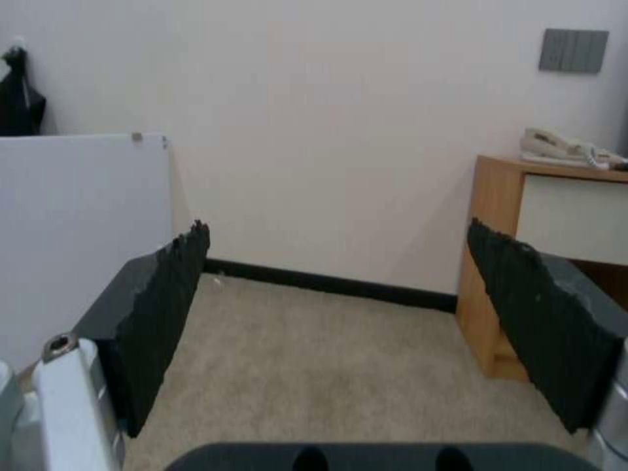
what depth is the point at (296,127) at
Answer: Estimated at 113.9 cm.
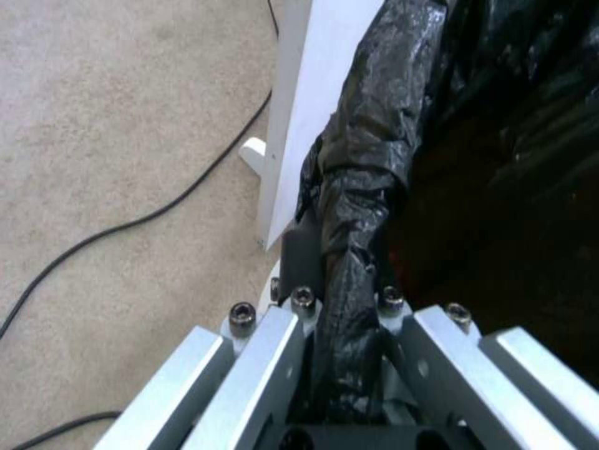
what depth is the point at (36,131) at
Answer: Estimated at 55.1 cm.
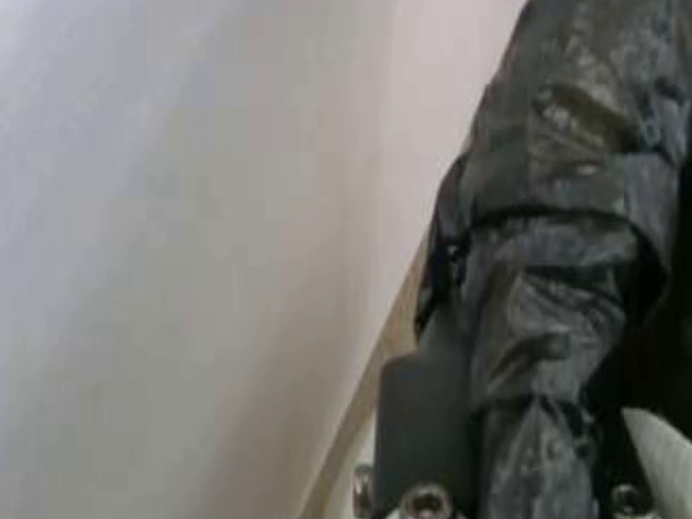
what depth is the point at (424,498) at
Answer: Estimated at 9.9 cm.
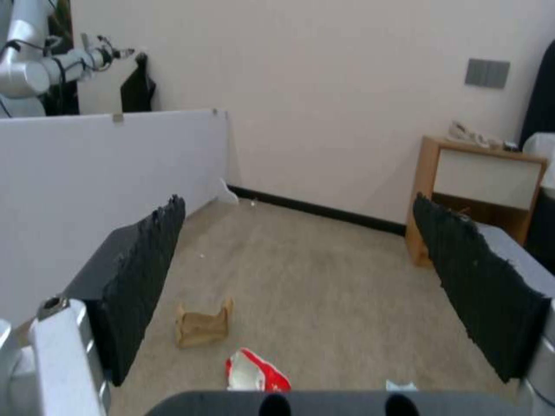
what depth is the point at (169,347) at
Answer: Estimated at 76.4 cm.
